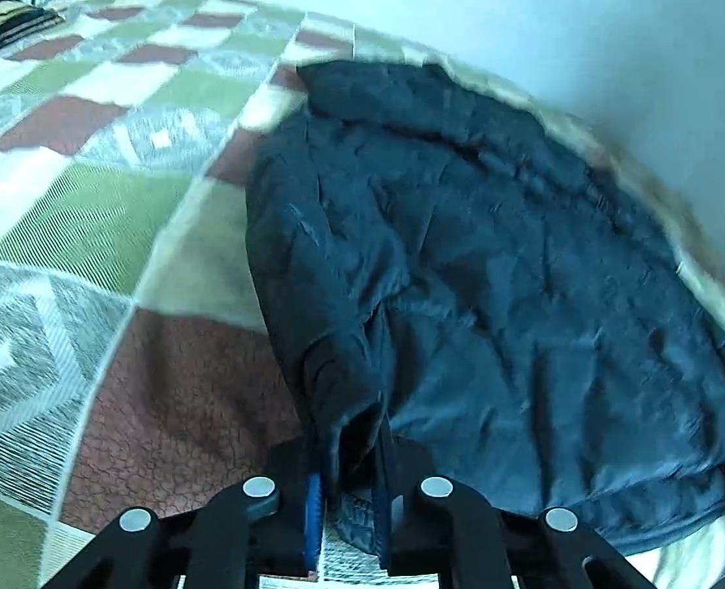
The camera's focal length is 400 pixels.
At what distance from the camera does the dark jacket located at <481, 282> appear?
21.3 cm
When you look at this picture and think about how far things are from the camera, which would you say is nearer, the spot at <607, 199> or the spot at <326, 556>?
the spot at <326, 556>
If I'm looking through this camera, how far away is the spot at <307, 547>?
6.4 cm
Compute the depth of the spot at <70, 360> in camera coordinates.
12.9 cm
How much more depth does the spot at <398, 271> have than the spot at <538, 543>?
14.0 cm
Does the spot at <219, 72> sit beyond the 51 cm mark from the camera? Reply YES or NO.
NO
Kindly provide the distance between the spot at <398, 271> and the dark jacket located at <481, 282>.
4.8 cm
